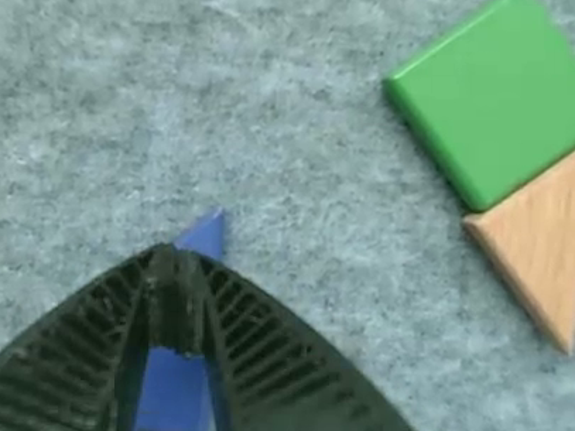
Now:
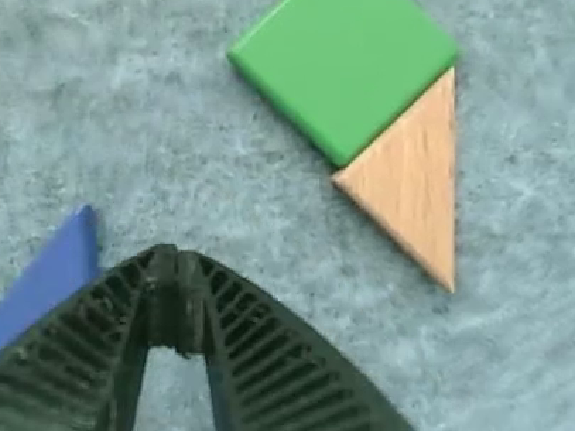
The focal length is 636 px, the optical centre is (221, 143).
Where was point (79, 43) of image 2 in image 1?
[236, 44]
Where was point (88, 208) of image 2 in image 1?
[223, 211]
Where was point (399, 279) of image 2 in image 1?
[513, 332]
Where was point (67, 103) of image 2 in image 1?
[214, 102]
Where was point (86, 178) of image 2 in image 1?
[222, 180]
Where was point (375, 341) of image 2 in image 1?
[478, 390]
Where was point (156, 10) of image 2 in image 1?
[317, 23]
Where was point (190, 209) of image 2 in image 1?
[318, 228]
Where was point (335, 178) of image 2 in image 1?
[471, 221]
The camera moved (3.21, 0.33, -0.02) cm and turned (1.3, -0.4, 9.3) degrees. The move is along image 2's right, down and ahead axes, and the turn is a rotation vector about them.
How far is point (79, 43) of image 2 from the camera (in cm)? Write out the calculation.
In image 1: (236, 44)
Lens distortion: small
With the camera's turn undone = (236, 44) rotated by (-1.3, 0.4, -9.3) degrees = (225, 57)
Disparity in x = 225 - 79 = 146 px
Pixels from centre = 225 - 221 = 4 px
Depth = (focal length * move right - pixels from centre * move ahead) / disparity = (636 * 3.21 - 4 * (-0.02)) / 146 = (2041.56 - (-0.08)) / 146 = 2041.64 / 146 = 14.0 cm
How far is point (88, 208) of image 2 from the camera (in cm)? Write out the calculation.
In image 1: (223, 211)
Lens distortion: small
With the camera's turn undone = (223, 211) rotated by (-1.3, 0.4, -9.3) degrees = (240, 224)
Disparity in x = 240 - 88 = 152 px
Pixels from centre = 240 - 221 = 19 px
Depth = (focal length * move right - pixels from centre * move ahead) / disparity = (636 * 3.21 - 19 * (-0.02)) / 152 = (2041.56 - (-0.38)) / 152 = 2041.94 / 152 = 13.4 cm
